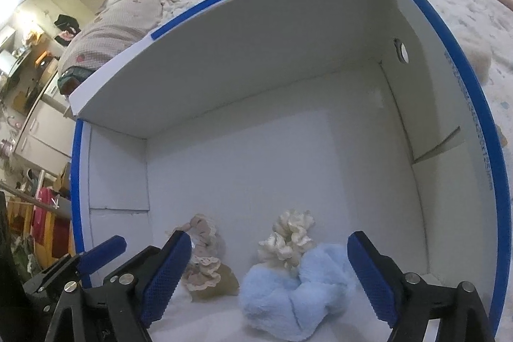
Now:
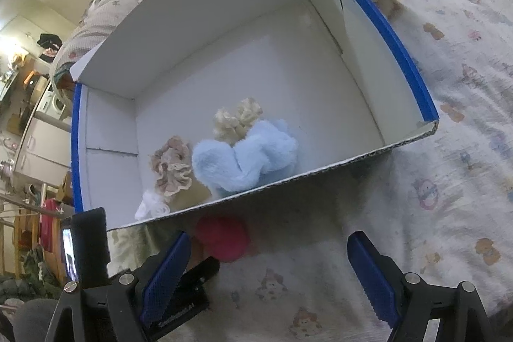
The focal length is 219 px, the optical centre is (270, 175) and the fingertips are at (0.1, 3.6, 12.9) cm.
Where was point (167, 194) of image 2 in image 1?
[192, 287]
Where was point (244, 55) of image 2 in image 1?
[294, 128]
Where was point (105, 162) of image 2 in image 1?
[112, 222]
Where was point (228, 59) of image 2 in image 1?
[274, 128]
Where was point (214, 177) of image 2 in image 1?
[270, 332]
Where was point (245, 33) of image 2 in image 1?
[298, 96]
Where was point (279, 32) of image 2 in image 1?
[342, 108]
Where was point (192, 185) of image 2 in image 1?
[221, 281]
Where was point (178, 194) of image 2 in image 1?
[204, 288]
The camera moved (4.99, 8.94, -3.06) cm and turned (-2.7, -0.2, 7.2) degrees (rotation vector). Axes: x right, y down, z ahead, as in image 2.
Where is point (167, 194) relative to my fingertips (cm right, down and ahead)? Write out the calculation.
Same point in image 1: (192, 287)
Lens distortion: too large to triangulate
Depth by eye ≈ 22.2 cm
Right of the camera ≈ -11.3 cm
Down from the camera ≈ 2.2 cm
Offset = (right, down, depth) - fingertips = (-11.3, 2.2, 22.2) - (0.1, 3.6, 12.9) = (-11.4, -1.4, 9.3) cm
Between the fingers? no
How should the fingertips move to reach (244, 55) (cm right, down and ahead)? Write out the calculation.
Same point in image 1: (294, 128)
Lens distortion: too large to triangulate
Depth by eye ≈ 23.7 cm
Right of the camera ≈ -3.3 cm
Down from the camera ≈ -14.6 cm
Offset = (right, down, depth) - fingertips = (-3.3, -14.6, 23.7) - (0.1, 3.6, 12.9) = (-3.4, -18.2, 10.8) cm
Between the fingers? no
